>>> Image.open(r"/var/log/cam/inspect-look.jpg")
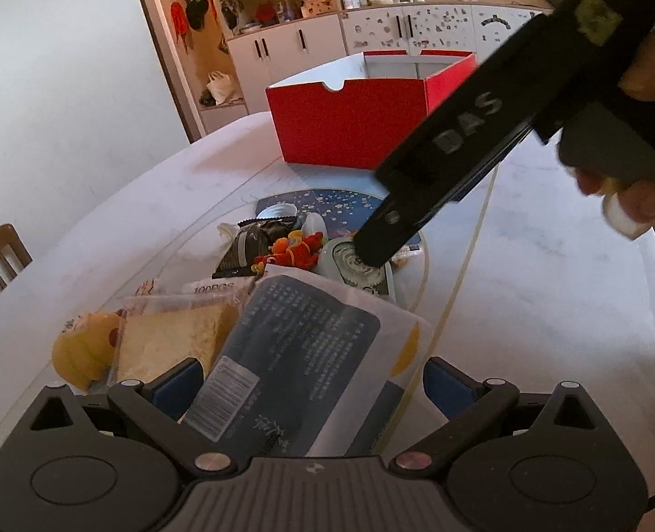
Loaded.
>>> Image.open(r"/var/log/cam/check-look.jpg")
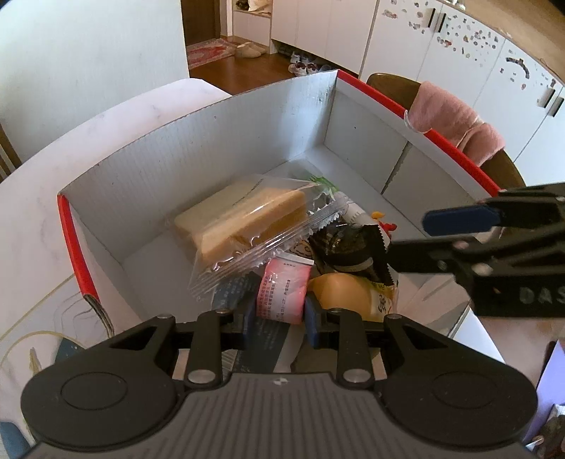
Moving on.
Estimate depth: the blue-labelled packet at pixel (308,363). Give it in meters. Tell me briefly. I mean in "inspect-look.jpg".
Depth: 0.14 meters.
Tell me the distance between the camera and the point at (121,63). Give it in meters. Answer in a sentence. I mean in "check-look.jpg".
The camera is 0.74 meters from the point at (121,63).
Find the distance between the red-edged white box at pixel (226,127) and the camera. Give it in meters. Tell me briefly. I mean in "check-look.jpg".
About 0.20 meters.
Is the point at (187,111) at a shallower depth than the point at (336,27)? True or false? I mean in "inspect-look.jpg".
False
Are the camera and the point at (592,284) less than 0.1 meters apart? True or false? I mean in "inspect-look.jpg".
False
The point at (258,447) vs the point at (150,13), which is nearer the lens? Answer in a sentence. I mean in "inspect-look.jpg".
The point at (258,447) is closer to the camera.
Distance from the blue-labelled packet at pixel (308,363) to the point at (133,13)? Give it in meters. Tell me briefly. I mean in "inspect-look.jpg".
Around 1.49 meters, point to point.
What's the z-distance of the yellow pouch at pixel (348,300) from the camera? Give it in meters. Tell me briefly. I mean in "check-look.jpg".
0.15 meters or so.
